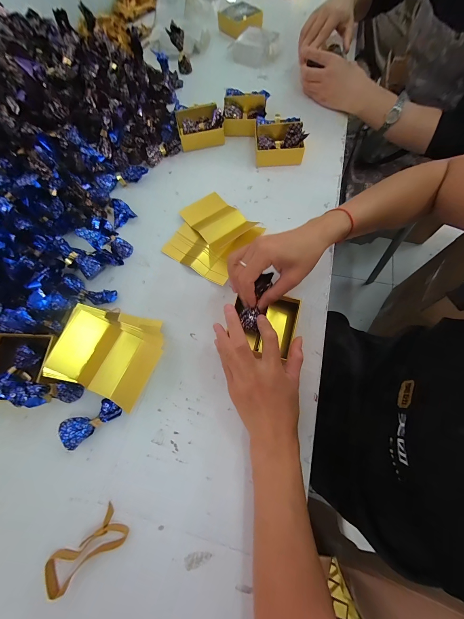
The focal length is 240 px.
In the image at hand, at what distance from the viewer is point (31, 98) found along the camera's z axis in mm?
385

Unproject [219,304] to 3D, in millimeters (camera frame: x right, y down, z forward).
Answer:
(-19, -8, 372)

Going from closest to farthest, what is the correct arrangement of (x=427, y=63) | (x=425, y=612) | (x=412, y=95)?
(x=425, y=612) → (x=427, y=63) → (x=412, y=95)

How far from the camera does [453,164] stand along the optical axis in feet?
1.027

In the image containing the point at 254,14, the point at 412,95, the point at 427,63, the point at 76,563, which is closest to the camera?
the point at 76,563

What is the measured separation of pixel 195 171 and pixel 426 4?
579mm

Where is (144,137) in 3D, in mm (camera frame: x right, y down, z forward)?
(-160, -312, 440)

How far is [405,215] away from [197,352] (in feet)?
1.137

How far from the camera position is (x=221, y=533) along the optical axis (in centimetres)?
26.9

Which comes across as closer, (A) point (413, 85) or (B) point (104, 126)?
(B) point (104, 126)

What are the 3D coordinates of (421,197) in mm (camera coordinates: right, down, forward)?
(251, -148, 321)

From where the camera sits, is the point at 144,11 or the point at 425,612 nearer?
the point at 425,612

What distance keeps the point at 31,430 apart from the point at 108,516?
5.81 inches

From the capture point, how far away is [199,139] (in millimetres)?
478

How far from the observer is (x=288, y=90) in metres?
0.557

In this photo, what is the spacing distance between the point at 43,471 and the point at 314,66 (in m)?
0.830

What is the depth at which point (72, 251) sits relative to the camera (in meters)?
0.374

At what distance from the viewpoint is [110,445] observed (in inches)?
12.04

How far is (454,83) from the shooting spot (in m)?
0.494

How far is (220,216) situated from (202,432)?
0.336 meters

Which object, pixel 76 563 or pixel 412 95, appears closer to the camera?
pixel 76 563

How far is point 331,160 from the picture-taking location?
465 mm

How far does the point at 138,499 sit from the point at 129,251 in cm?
34.9
